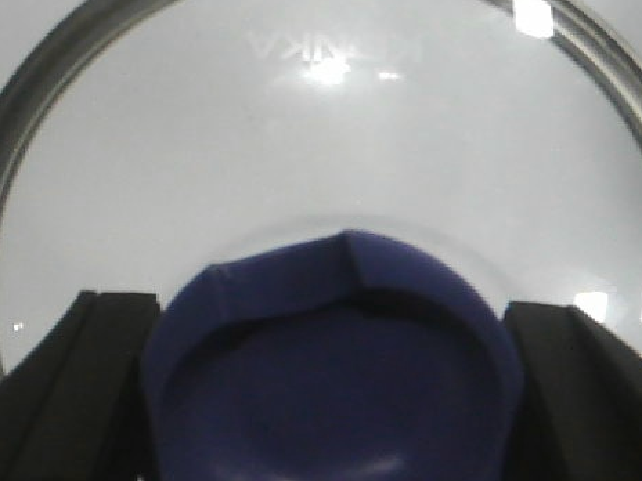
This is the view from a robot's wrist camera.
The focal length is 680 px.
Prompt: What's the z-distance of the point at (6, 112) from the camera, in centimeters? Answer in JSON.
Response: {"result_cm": 17.5}

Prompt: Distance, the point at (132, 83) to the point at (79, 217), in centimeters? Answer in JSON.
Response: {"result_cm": 5.6}

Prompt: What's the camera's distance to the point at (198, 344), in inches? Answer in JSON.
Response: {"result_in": 3.5}

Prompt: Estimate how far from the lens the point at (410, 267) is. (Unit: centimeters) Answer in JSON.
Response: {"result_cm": 9.0}

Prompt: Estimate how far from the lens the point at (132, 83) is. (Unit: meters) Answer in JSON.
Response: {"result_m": 0.258}

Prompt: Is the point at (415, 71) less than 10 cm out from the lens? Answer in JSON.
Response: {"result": false}

